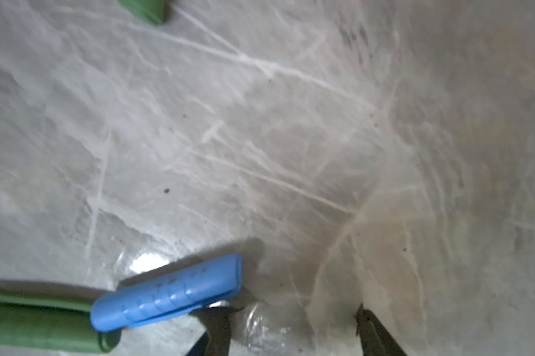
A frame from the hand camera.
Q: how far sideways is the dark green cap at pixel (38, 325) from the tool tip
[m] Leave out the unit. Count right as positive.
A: -0.097
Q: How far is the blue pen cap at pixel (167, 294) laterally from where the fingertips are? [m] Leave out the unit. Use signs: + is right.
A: -0.046
